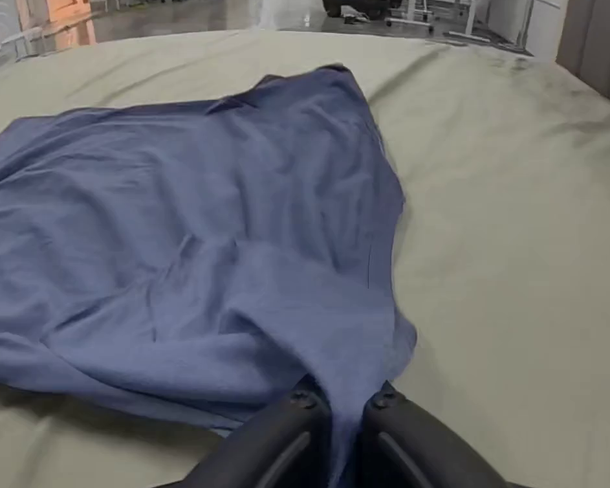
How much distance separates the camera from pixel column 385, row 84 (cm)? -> around 59.4 centimetres
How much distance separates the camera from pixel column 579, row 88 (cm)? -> around 67.8 centimetres
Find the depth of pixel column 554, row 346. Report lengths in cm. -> around 23.0 centimetres
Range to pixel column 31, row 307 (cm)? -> around 24.4 centimetres
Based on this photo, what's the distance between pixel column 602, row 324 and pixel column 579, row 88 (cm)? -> around 75.5 centimetres
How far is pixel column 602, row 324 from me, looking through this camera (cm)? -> around 23.9 centimetres
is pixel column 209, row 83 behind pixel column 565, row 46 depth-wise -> no
